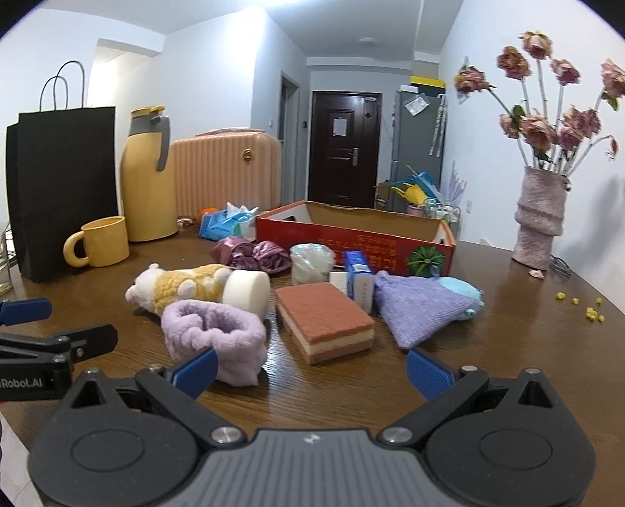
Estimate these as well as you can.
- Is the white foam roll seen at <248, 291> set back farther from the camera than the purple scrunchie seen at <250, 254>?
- Nope.
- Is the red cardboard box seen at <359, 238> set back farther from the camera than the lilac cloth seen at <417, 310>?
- Yep.
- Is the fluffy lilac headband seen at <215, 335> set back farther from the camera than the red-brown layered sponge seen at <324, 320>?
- Nope.
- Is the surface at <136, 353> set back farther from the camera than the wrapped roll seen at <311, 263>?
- Nope.
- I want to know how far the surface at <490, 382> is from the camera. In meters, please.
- 0.079 m from the camera.
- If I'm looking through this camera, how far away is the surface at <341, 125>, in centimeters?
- Looks like 438.2 cm.
